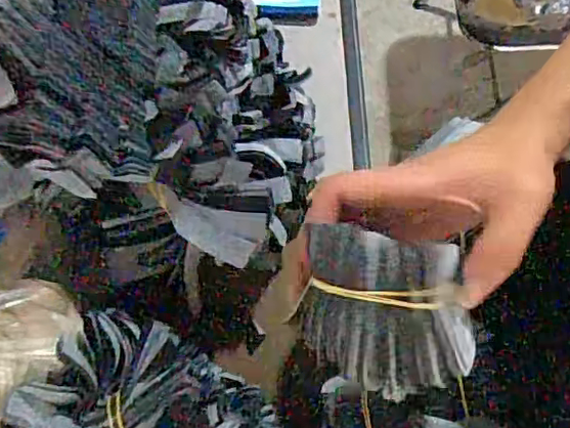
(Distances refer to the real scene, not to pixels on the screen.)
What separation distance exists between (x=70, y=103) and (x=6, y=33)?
2.07 inches

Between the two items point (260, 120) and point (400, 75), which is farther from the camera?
point (400, 75)

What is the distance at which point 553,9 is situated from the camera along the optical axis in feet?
3.614

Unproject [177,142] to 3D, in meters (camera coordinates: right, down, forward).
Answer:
(-0.078, -0.054, 0.477)

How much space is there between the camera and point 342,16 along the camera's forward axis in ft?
2.335

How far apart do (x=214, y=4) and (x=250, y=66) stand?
60 mm

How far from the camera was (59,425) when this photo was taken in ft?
1.610

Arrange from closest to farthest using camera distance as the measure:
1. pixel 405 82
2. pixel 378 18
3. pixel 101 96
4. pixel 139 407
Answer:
pixel 101 96
pixel 139 407
pixel 405 82
pixel 378 18

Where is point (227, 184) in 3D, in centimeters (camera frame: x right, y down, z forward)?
(-4.2, -2.2, 48.0)

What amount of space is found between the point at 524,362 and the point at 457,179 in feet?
0.355

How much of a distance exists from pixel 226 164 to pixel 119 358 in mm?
177

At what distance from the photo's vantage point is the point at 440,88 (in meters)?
1.514

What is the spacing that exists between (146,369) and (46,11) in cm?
27.0

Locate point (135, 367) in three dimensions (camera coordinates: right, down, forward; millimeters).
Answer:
(-116, 122, 503)

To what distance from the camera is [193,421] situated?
47.6cm

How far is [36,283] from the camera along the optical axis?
1.591 ft

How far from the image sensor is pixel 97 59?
1.473ft

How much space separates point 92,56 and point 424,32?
143.6 centimetres

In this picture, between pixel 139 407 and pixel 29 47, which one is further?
pixel 139 407

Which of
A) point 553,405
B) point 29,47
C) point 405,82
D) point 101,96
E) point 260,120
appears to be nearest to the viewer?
point 553,405

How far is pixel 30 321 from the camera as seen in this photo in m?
0.483

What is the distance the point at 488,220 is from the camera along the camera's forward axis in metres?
0.286
